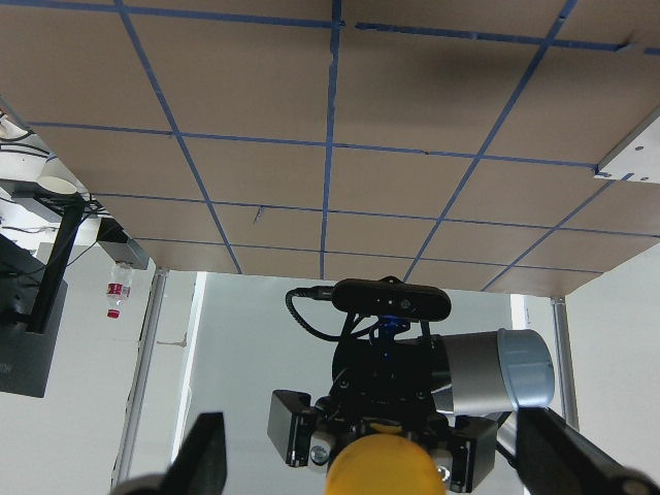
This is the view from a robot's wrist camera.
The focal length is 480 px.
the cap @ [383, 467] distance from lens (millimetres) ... 151
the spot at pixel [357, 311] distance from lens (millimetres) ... 343
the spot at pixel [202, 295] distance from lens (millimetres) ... 2486
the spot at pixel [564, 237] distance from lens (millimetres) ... 1034
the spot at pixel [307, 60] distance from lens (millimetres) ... 583
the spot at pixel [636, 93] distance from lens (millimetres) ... 602
